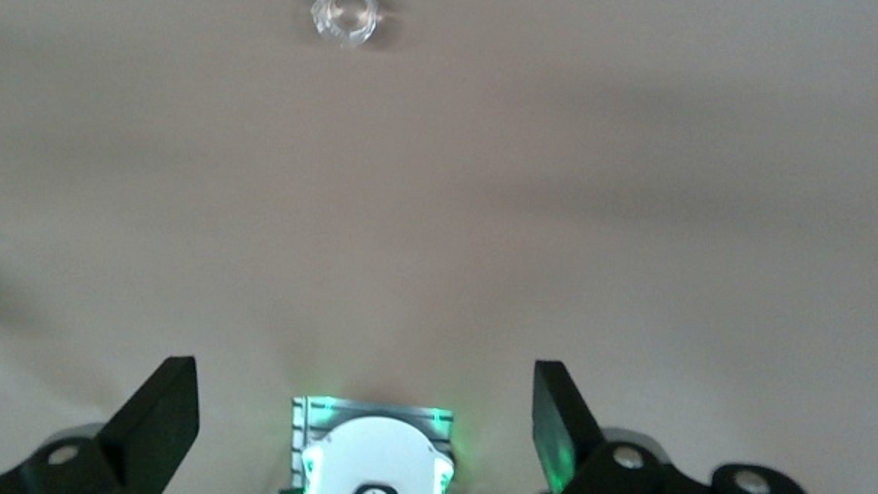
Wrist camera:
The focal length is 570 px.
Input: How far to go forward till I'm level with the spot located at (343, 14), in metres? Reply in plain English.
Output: Close to 0.374 metres.
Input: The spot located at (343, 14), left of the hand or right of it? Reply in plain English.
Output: For the spot located at (343, 14), it's left.
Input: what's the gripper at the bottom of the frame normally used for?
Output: It's used to grasp and hold objects.
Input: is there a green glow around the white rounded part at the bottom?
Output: Yes, there's a green glow.
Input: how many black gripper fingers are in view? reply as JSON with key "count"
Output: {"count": 2}
